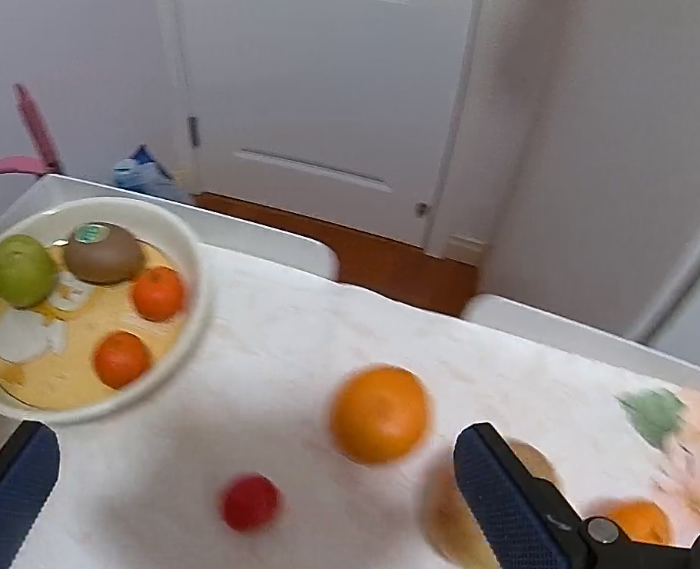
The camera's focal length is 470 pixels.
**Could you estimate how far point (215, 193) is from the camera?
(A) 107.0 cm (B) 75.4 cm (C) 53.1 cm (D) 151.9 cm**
(D) 151.9 cm

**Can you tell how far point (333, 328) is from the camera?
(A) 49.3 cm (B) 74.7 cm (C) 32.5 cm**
(C) 32.5 cm

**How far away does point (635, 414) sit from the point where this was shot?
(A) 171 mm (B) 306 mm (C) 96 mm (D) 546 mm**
(B) 306 mm

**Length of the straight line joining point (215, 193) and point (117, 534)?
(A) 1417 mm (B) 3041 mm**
(A) 1417 mm

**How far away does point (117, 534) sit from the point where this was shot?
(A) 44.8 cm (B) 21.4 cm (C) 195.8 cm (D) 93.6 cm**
(B) 21.4 cm

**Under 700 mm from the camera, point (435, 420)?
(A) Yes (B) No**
(A) Yes

